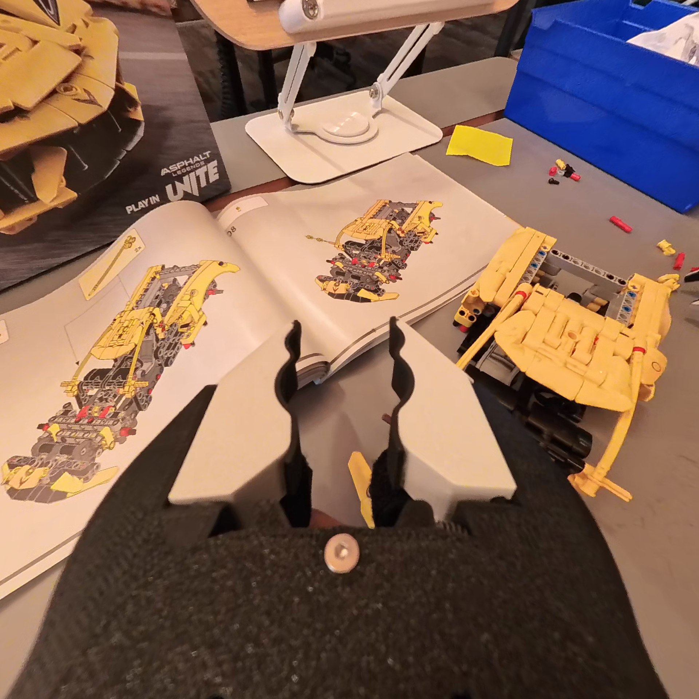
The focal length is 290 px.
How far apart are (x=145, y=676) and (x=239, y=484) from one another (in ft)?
0.096

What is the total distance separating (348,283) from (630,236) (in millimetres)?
303

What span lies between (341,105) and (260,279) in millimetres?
355

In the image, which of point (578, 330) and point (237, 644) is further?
point (578, 330)

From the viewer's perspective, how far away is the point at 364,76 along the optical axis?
79.76 inches

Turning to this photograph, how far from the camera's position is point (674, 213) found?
1.061 ft

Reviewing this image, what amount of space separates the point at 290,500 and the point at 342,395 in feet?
0.235

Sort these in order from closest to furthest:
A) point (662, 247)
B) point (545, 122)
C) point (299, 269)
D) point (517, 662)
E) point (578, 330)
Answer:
point (517, 662), point (578, 330), point (299, 269), point (662, 247), point (545, 122)

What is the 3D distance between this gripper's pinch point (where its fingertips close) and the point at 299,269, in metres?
0.104

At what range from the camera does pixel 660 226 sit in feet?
1.022

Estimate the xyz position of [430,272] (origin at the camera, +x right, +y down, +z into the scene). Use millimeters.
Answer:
(73, -69, 264)

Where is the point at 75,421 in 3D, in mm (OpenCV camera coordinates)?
(-174, 45, 186)

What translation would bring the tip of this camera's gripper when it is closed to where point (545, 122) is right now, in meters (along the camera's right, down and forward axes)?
(0.258, -0.284, 0.233)

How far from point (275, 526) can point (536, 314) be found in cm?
17.0

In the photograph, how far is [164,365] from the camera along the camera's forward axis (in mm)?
188

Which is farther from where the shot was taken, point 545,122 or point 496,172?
point 545,122

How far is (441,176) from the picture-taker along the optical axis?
1.124 feet

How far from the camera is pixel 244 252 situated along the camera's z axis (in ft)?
0.819

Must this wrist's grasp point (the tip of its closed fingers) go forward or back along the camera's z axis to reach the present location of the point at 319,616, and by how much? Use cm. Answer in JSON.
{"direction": "back", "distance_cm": 11.0}

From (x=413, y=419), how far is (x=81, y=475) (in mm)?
204

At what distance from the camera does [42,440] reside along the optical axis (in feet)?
0.593

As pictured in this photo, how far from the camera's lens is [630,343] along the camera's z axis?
0.510ft

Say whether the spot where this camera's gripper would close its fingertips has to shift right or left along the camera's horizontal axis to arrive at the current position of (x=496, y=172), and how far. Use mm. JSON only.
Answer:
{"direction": "right", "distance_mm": 176}

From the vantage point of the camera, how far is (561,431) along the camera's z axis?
156mm

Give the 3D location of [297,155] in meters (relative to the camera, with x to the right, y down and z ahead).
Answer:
(-0.062, -0.231, 0.350)

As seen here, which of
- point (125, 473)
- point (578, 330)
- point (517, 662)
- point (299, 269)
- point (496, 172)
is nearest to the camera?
point (517, 662)

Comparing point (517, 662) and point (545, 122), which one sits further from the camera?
point (545, 122)
